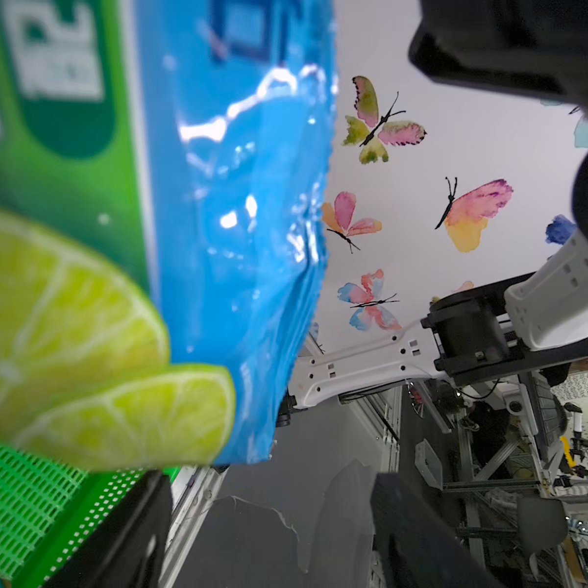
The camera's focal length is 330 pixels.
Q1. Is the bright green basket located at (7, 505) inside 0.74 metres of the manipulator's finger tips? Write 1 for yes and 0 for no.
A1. 1

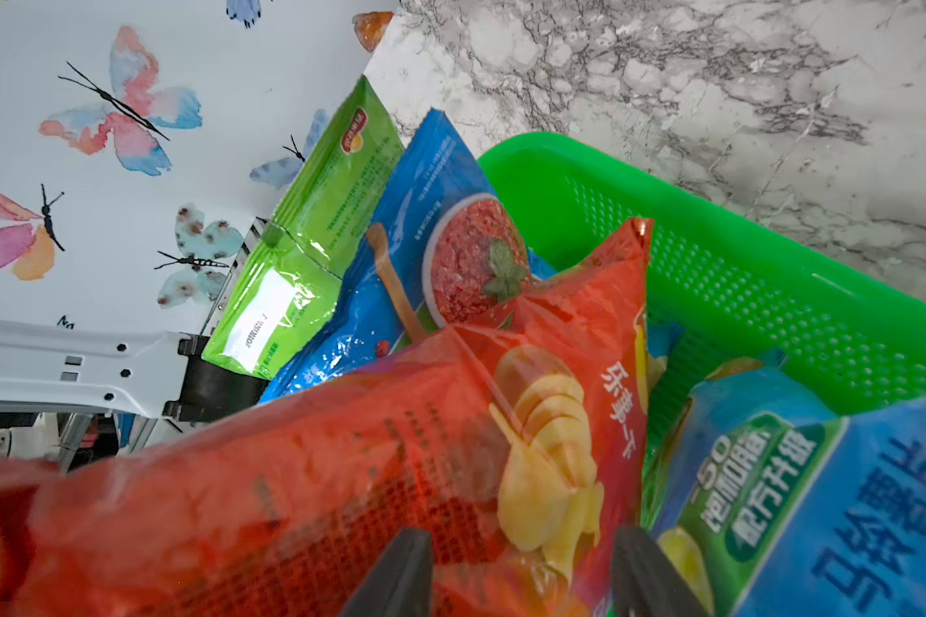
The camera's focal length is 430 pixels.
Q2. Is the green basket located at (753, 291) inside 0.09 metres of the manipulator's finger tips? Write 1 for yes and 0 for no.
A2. 0

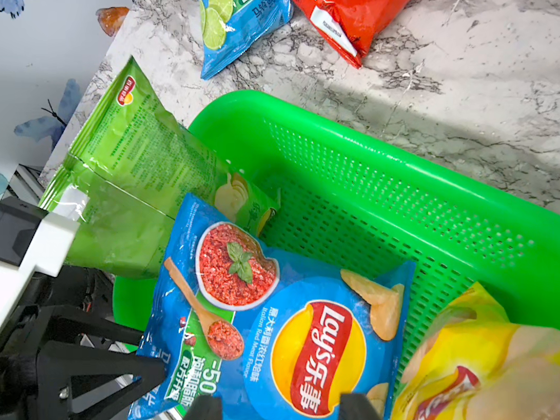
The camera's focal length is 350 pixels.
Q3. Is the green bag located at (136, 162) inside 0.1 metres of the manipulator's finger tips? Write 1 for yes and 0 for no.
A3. 0

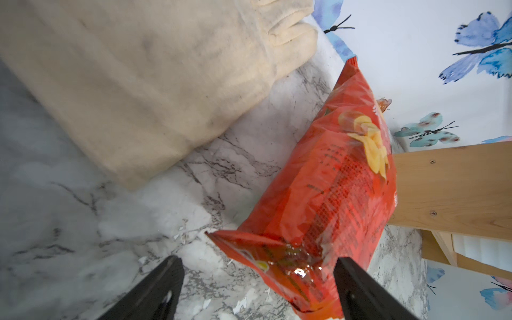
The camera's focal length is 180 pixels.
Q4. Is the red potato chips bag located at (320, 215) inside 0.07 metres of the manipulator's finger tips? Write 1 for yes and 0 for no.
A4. 1

